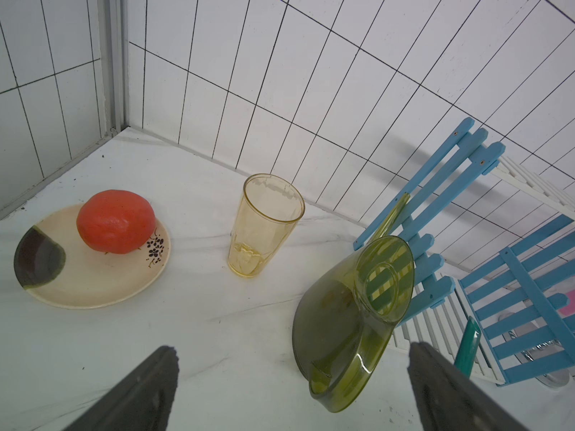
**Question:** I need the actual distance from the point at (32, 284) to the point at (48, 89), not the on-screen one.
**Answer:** 27 centimeters

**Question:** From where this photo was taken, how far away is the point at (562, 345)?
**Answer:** 38 centimeters

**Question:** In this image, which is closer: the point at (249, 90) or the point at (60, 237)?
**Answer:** the point at (60, 237)

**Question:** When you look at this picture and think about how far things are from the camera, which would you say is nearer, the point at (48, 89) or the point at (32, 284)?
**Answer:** the point at (32, 284)

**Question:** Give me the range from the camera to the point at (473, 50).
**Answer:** 41 centimeters

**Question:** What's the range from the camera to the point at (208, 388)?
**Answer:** 26 centimeters

